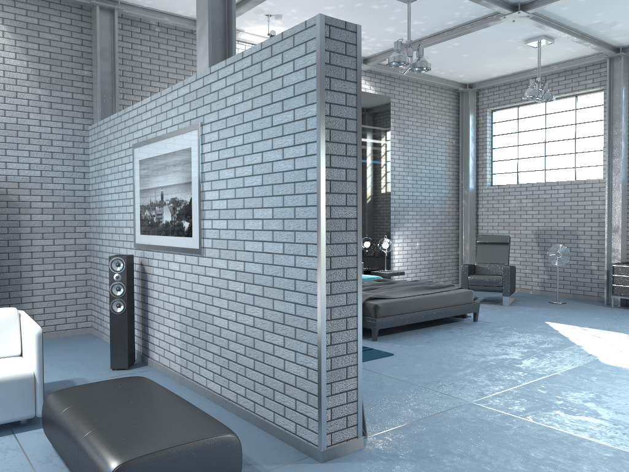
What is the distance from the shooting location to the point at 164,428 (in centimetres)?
268

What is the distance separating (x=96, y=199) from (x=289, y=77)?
13.0ft

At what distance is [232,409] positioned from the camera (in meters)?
3.86

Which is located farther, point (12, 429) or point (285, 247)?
point (12, 429)

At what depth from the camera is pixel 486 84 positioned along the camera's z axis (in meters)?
10.4

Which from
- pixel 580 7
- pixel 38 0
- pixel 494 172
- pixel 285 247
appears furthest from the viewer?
pixel 494 172

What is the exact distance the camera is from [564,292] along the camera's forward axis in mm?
9454

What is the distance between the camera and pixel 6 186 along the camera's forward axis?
604cm

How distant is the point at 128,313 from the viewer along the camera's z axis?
501cm

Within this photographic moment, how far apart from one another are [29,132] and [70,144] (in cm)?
44

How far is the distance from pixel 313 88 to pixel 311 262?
0.98 meters

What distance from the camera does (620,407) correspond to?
12.9 feet

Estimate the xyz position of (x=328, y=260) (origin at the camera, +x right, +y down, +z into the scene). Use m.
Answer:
(0.08, 0.14, 3.07)

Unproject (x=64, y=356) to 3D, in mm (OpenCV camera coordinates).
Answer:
(-2518, 1217, 5493)

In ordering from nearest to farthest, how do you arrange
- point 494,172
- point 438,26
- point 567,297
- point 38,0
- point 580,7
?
1. point 38,0
2. point 580,7
3. point 438,26
4. point 567,297
5. point 494,172

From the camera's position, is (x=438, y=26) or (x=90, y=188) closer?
(x=90, y=188)

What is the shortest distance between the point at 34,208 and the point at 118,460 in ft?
15.4

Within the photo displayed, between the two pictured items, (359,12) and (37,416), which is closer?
(37,416)

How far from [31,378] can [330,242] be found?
2.22m

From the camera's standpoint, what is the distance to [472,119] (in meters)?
10.6

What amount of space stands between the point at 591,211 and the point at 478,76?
3.15 metres

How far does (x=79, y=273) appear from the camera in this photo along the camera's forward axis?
6.53 m

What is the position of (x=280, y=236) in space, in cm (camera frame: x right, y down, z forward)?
(-21, 1, 335)
